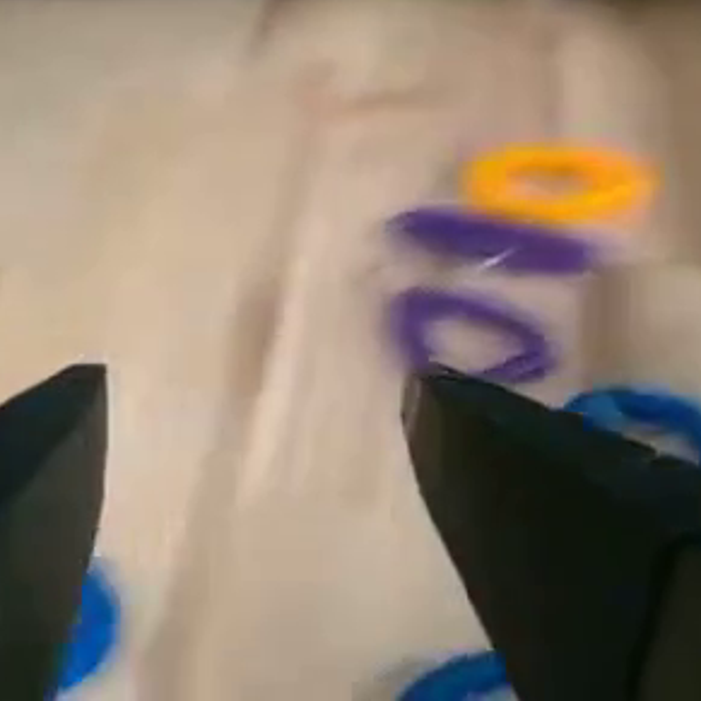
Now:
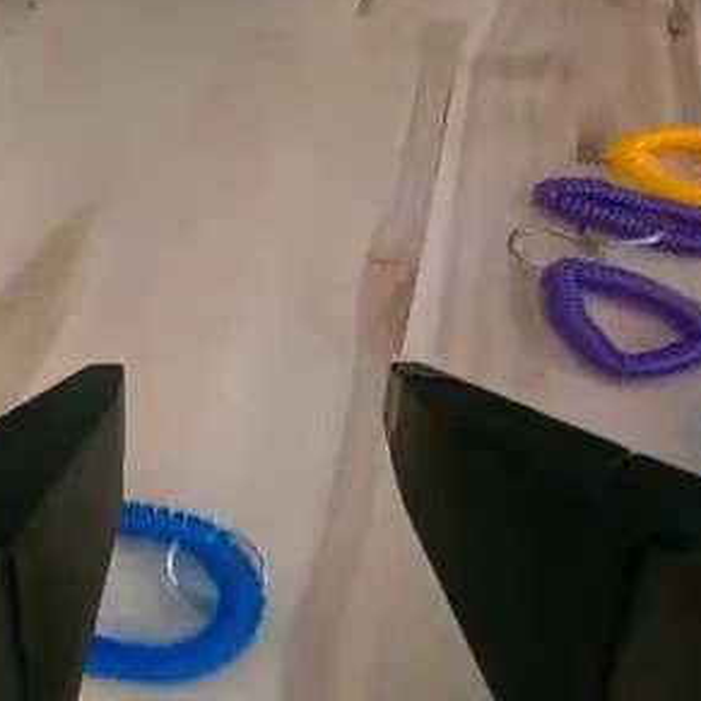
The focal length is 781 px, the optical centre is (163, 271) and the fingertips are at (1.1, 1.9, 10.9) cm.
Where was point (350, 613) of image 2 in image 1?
[209, 621]
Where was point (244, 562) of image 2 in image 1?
[103, 577]
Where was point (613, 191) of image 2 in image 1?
[468, 215]
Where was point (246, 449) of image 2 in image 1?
[123, 476]
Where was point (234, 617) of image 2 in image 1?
[92, 627]
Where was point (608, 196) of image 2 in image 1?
[463, 221]
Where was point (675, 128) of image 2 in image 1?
[531, 149]
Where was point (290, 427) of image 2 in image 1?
[161, 456]
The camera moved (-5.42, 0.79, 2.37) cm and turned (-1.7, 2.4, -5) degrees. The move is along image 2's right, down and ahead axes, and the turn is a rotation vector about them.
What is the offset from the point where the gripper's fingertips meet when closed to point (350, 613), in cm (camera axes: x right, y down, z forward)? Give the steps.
Match in image 1: (209, 621)
Lens distortion: small
Corrected for the turn = (209, 621) rotated by (1.7, -2.4, 5) degrees = (147, 595)
Disparity in x = 147 - 350 = -203 px
Pixels from centre = 147 - 163 = -16 px
Depth = (focal length · move right - pixels from centre · move ahead) / disparity = (781 · (-5.42) - (-16) · 2.37) / (-203) = (-4233.02 - (-37.92)) / (-203) = -4195.1 / (-203) = 20.7 cm
Right of the camera = (x - centre x) · depth / focal length = (350 - 163) · 20.7 / 781 = 5.0 cm
Down from the camera = (y - centre y) · depth / focal length = (613 - 271) · 20.7 / 781 = 9.1 cm
From the fingertips = (right, down, depth) - fingertips = (5.0, 9.1, 20.7) - (1.1, 1.9, 10.9) = (3.9, 7.2, 9.8) cm
If I closed now, would that point be between the fingertips? no
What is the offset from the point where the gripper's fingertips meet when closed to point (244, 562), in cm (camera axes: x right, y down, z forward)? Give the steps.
Match in image 1: (103, 577)
Lens distortion: small
Corrected for the turn = (103, 577) rotated by (1.7, -2.4, 5) degrees = (46, 544)
Disparity in x = 46 - 244 = -198 px
Pixels from centre = 46 - 163 = -117 px
Depth = (focal length · move right - pixels from centre · move ahead) / disparity = (781 · (-5.42) - (-117) · 2.37) / (-198) = (-4233.02 - (-277.29)) / (-198) = -3955.73 / (-198) = 20.0 cm
Right of the camera = (x - centre x) · depth / focal length = (244 - 163) · 20.0 / 781 = 2.1 cm
Down from the camera = (y - centre y) · depth / focal length = (562 - 271) · 20.0 / 781 = 7.5 cm
From the fingertips = (right, down, depth) - fingertips = (2.1, 7.5, 20.0) - (1.1, 1.9, 10.9) = (1.0, 5.6, 9.1) cm
If I closed now, would that point be between the fingertips? no
